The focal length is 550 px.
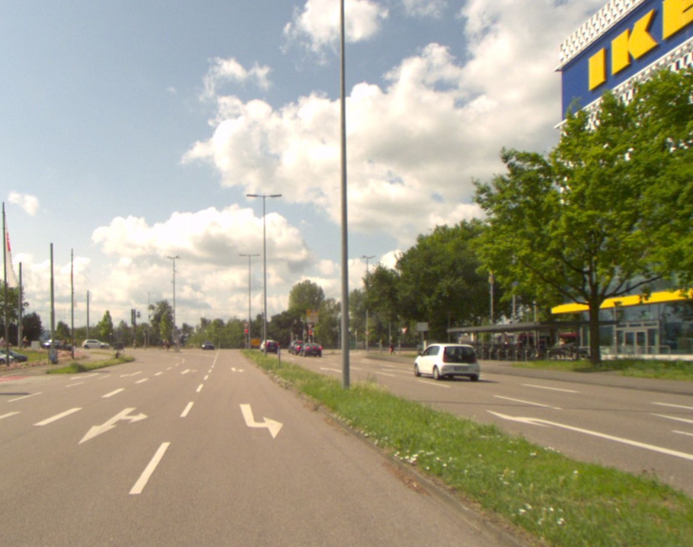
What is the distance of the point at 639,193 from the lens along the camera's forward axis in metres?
30.0

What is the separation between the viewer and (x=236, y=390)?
17849 mm

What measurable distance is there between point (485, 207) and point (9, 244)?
30.4m

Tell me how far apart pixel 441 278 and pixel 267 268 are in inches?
722

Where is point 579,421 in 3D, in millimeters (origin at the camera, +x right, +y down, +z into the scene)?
(4418, 3009, 11768)

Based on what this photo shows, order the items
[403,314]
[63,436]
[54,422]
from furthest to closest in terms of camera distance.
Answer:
[403,314]
[54,422]
[63,436]

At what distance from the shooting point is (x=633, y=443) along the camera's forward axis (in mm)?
9233

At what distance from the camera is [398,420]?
948 centimetres

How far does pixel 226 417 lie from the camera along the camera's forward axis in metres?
11.4

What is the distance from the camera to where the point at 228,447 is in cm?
836

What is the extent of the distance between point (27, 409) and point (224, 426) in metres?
7.04

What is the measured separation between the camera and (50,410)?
515 inches

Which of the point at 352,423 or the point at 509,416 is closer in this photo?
the point at 352,423

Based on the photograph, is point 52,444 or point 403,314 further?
point 403,314

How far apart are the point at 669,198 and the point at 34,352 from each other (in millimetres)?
63910

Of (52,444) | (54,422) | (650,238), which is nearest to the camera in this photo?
(52,444)

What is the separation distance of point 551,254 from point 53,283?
3498 cm

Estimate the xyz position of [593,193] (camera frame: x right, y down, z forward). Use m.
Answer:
(10.81, -3.39, 29.22)

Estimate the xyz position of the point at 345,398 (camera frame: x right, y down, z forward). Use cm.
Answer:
(-13, 280, 1212)

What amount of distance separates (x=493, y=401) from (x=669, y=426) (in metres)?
4.18

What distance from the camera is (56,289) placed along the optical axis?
40.6m

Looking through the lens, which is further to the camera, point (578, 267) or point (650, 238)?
point (578, 267)

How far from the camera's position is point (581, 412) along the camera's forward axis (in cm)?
1357
